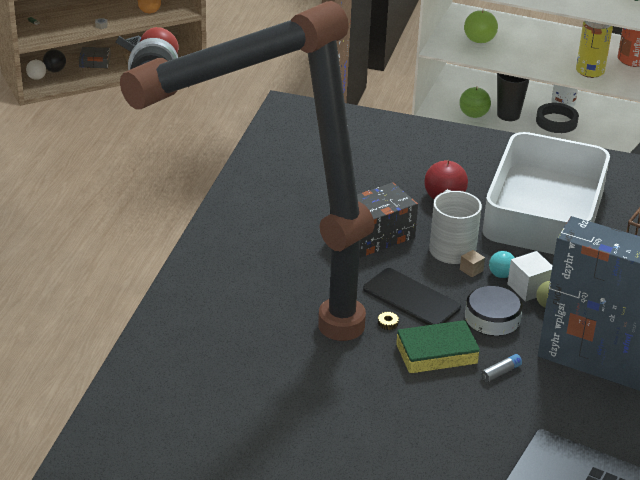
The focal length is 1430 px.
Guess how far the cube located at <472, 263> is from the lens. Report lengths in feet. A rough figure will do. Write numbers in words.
Seven feet.

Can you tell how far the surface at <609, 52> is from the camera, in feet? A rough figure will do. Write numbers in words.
Eleven feet.

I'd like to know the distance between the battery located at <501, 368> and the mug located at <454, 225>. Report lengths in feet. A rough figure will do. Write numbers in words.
One foot.

